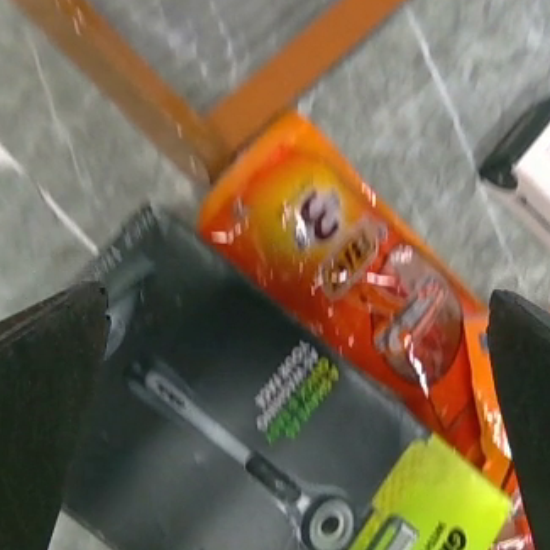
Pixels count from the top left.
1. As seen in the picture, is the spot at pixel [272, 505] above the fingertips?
no
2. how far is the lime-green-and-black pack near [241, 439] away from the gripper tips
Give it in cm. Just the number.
10.2
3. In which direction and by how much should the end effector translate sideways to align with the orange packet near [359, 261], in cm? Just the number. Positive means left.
-2.1
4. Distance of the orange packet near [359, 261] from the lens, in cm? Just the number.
28.6
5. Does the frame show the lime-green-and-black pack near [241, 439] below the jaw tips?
yes
